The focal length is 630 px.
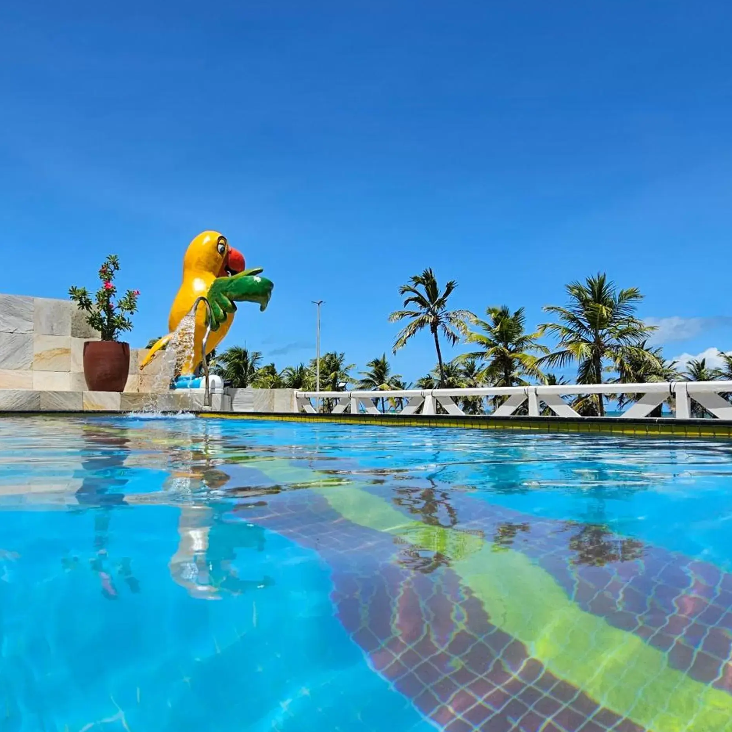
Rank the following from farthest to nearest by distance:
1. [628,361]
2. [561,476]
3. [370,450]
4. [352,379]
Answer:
1. [352,379]
2. [628,361]
3. [370,450]
4. [561,476]

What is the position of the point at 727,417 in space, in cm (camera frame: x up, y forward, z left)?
(-65, 821, -428)

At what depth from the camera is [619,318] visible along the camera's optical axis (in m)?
30.8

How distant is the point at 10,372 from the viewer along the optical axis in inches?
467

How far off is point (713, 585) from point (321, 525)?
128cm

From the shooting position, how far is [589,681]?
1.47 m

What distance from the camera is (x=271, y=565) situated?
6.31 ft

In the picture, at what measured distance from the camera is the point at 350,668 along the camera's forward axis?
1.46 metres

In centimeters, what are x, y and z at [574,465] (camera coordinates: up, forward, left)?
(-75, 486, -150)

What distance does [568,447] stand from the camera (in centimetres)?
636

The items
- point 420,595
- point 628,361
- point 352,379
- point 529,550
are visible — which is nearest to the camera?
point 420,595

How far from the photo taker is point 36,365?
40.0ft

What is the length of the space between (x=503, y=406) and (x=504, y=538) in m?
8.50

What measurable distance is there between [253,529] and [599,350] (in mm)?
30270

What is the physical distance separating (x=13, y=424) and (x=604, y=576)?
8.52 m

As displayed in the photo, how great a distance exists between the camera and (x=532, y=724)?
4.37ft

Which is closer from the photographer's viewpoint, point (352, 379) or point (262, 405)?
point (262, 405)

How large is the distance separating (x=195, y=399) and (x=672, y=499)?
11.3 meters

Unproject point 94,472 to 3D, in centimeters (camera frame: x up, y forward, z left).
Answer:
(-66, 364, 166)

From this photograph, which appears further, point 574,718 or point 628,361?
point 628,361

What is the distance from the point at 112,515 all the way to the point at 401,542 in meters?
1.17

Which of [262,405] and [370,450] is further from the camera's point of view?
[262,405]

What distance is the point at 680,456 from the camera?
5580 mm
